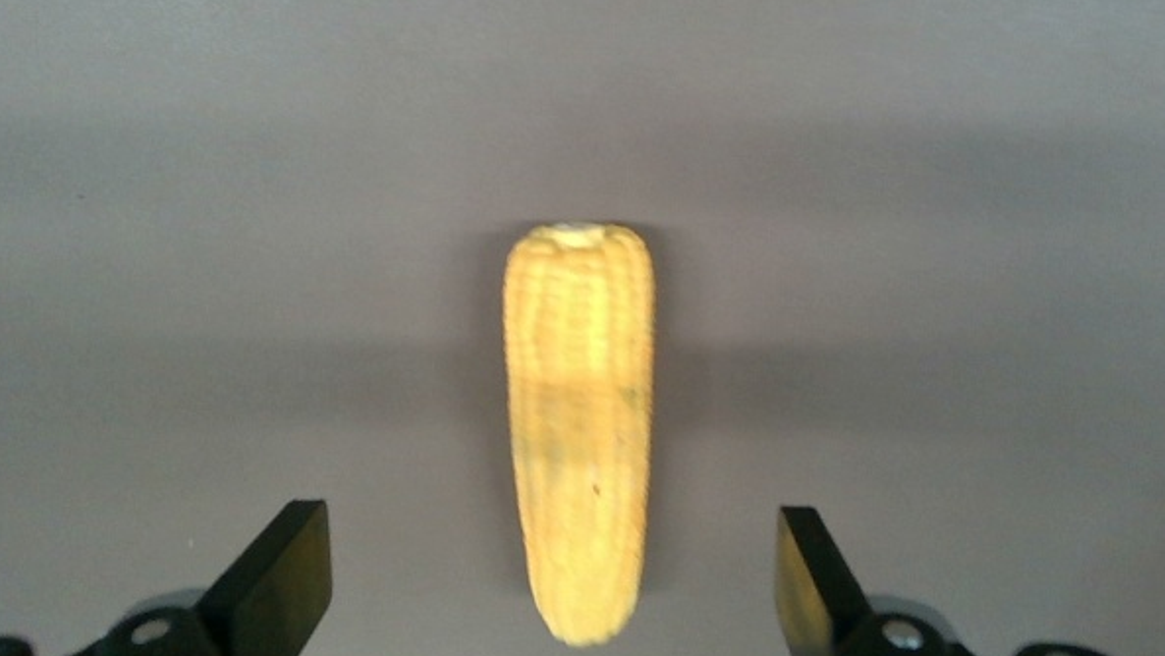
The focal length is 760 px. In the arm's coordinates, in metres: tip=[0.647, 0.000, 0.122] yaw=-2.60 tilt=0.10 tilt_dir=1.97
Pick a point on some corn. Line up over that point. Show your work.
Corn: pixel (580, 431)
Where the gripper would land: (577, 380)
Gap right in the picture ≈ 0.001 m
Gap up in the picture ≈ -0.018 m
Picture right, in the arm's axes = (cos(yaw), sin(yaw)) = (cos(-2.60), sin(-2.60)) = (-0.857, -0.516)
Picture up, in the arm's axes = (-sin(yaw), cos(yaw)) = (0.516, -0.857)
Move = gap right × picture right + gap up × picture up = 0.001 × (-0.857, -0.516) + (-0.018) × (0.516, -0.857) = (-0.010, 0.015) m
Goal = tip + move = (0.647, 0.000) + (-0.010, 0.015) = (0.637, 0.015) m
Length of the move = √((-0.010)² + 0.015²) = 0.018 m
Lined up already (within 0.02 m)? 0.018 < 0.02, so yes
